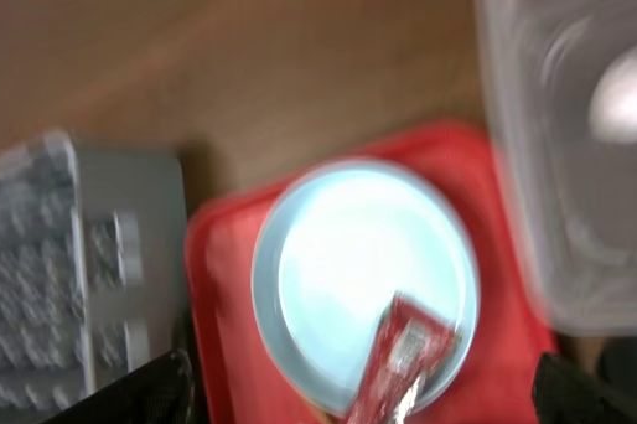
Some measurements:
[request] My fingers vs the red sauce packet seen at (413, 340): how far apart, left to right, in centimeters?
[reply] Probably 3.5 cm right.
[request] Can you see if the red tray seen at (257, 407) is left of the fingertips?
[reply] yes
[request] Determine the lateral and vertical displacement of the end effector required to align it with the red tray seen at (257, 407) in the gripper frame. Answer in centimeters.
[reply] The gripper should go 9.5 cm left and 23.0 cm down.
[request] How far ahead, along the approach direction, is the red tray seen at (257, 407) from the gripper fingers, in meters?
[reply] Estimated 0.187 m.
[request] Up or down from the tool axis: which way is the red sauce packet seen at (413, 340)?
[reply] It's down.
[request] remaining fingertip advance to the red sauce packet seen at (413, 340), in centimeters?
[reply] Something like 15.0 cm.
